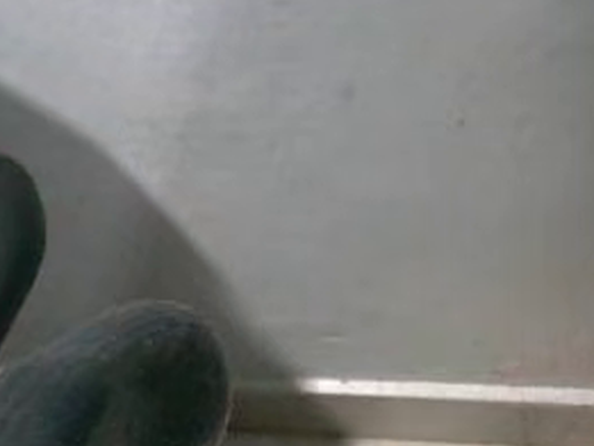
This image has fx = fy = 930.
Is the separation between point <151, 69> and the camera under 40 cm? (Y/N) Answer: N.
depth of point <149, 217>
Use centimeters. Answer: 93.7 cm.
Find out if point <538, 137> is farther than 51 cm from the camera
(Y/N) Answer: Y.
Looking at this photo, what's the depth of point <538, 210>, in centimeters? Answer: 80.5 cm.
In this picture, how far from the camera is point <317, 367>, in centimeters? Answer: 100.4 cm.
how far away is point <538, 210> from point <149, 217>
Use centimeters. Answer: 38.4 cm.
